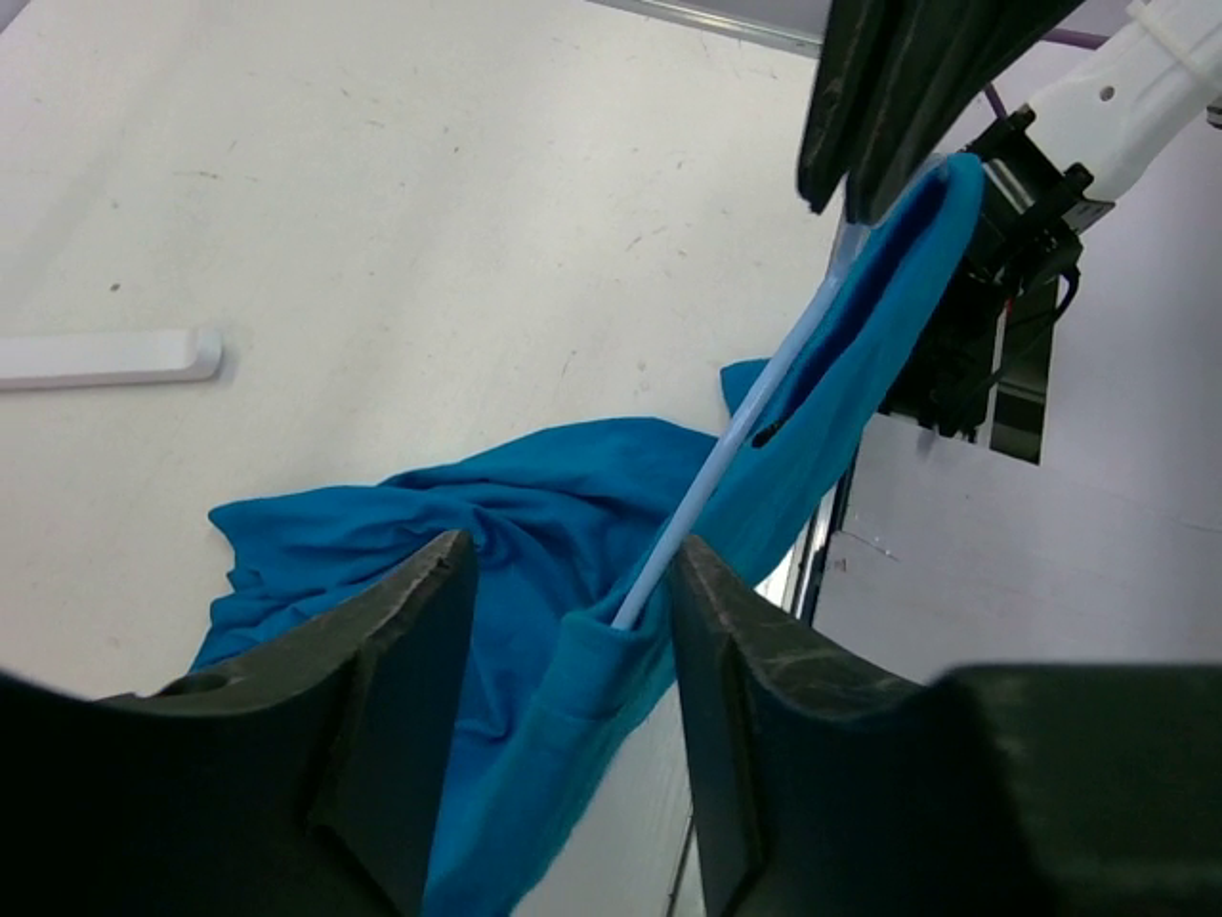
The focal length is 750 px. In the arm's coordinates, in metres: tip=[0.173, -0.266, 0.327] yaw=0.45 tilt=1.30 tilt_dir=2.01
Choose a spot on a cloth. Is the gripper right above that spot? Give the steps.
Cloth: at (566, 507)
Spot straight below the gripper: (570, 712)
Gap right in the image ≈ -0.005 m
Gap up in the image ≈ 0.114 m
Image right, in the arm's axes = (cos(yaw), sin(yaw)) = (cos(0.45), sin(0.45)) = (0.900, 0.435)
Image up, in the arm's axes = (-sin(yaw), cos(yaw)) = (-0.435, 0.900)
Move = gap right × image right + gap up × image up = -0.005 × (0.900, 0.435) + 0.114 × (-0.435, 0.900) = (-0.054, 0.100) m
Target = tip + move = (0.173, -0.266) + (-0.054, 0.100) = (0.119, -0.166) m
Distance to move = √((-0.054)² + 0.100²) = 0.114 m
Lined up (within 0.02 m)? 0.114 ≥ 0.02, so no
